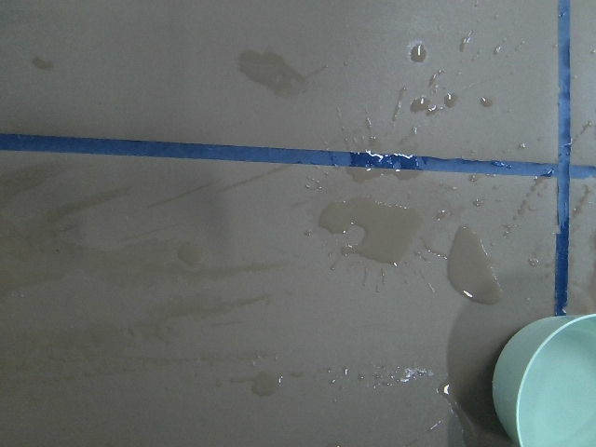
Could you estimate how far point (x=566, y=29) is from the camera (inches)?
~12.5in
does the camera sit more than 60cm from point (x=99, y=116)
No
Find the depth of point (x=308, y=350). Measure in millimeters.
~289mm
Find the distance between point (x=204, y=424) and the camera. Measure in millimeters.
~279mm
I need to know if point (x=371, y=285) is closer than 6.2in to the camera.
No
